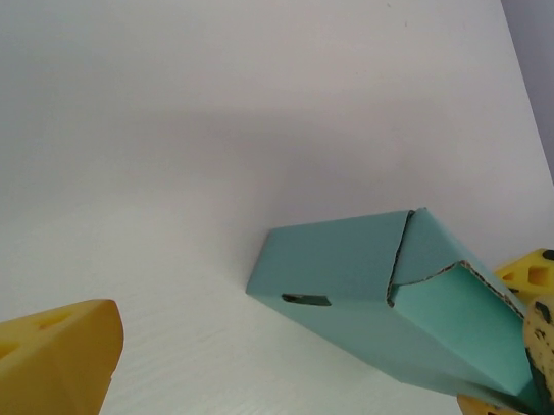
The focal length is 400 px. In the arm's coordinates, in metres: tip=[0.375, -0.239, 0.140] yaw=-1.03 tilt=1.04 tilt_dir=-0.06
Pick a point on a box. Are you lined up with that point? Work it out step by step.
Box: at (340, 257)
Spot straight below the gripper: (134, 312)
Error right in the picture: about 0.061 m
Error up in the picture: about 0.024 m
Picture right, in the arm's axes = (cos(yaw), sin(yaw)) = (cos(-1.03), sin(-1.03)) = (0.515, -0.857)
Picture up, in the arm's axes = (-sin(yaw), cos(yaw)) = (0.857, 0.515)
Move = error right * picture right + error up * picture up = 0.061 * (0.515, -0.857) + 0.024 * (0.857, 0.515) = (0.052, -0.040) m
Target = tip + move = (0.375, -0.239) + (0.052, -0.040) = (0.427, -0.279) m
Length of the move = sqrt(0.052^2 + (-0.040)^2) = 0.066 m
Lined up (within 0.02 m)? 0.066 >= 0.02, so no
